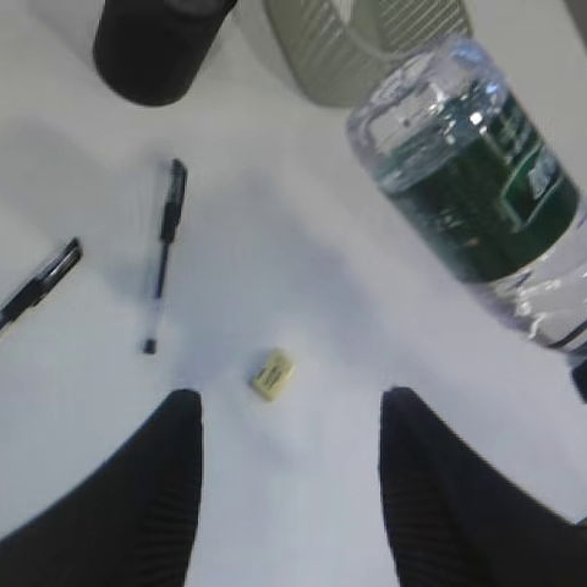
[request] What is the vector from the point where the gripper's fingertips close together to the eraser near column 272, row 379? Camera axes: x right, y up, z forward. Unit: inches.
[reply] (-0.4, -1.8, 12.4)
